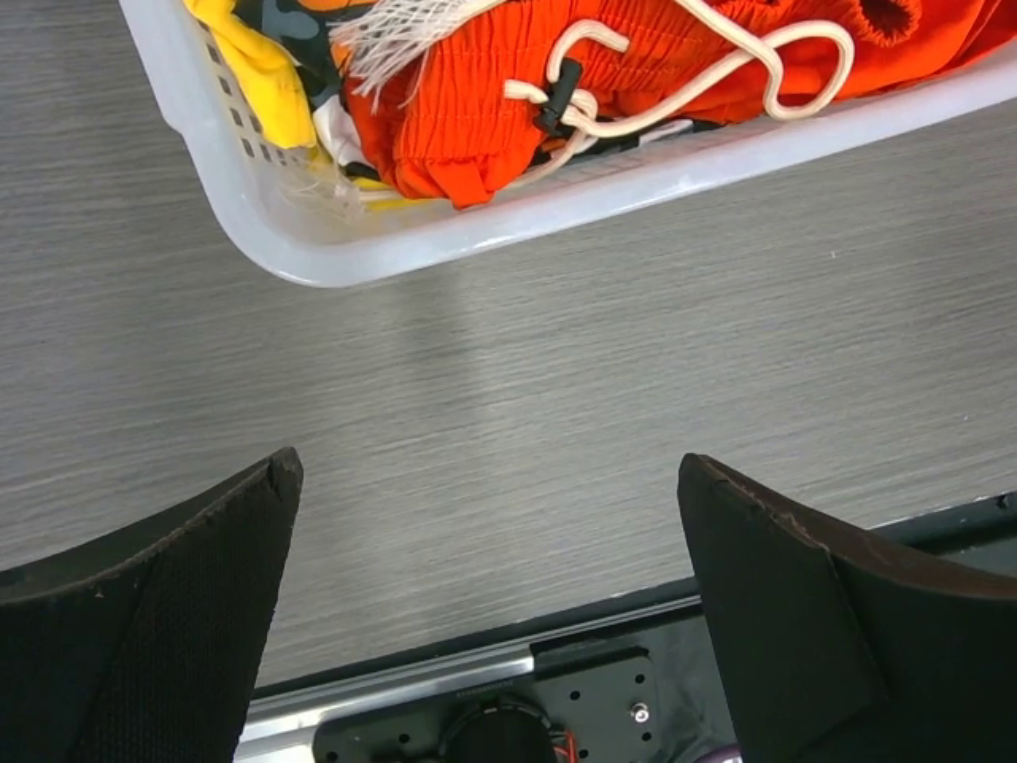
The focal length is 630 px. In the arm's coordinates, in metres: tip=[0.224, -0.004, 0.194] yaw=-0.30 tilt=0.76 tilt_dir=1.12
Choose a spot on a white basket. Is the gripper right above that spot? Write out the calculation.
White basket: pixel (291, 229)
Where the gripper would land: (446, 374)
Offset right in the image ≈ -0.058 m
Offset up in the image ≈ 0.062 m
Image right, in the arm's axes = (cos(yaw), sin(yaw)) = (cos(-0.30), sin(-0.30)) = (0.955, -0.296)
Image up, in the arm's axes = (-sin(yaw), cos(yaw)) = (0.296, 0.955)
Move = offset right · image right + offset up · image up = -0.058 · (0.955, -0.296) + 0.062 · (0.296, 0.955) = (-0.037, 0.076) m
Goal = tip + move = (0.224, -0.004) + (-0.037, 0.076) = (0.187, 0.072) m
Length of the move = √((-0.037)² + 0.076²) = 0.085 m
Lined up (within 0.02 m)? 0.085 ≥ 0.02, so no
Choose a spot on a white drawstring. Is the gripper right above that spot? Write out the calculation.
White drawstring: pixel (754, 48)
Where the gripper would land: (446, 374)
Offset right in the image ≈ 0.096 m
Offset up in the image ≈ 0.124 m
Image right, in the arm's axes = (cos(yaw), sin(yaw)) = (cos(-0.30), sin(-0.30)) = (0.955, -0.296)
Image up, in the arm's axes = (-sin(yaw), cos(yaw)) = (0.296, 0.955)
Move = offset right · image right + offset up · image up = 0.096 · (0.955, -0.296) + 0.124 · (0.296, 0.955) = (0.128, 0.090) m
Goal = tip + move = (0.224, -0.004) + (0.128, 0.090) = (0.352, 0.086) m
Length of the move = √(0.128² + 0.090²) = 0.156 m
Lined up (within 0.02 m)? 0.156 ≥ 0.02, so no
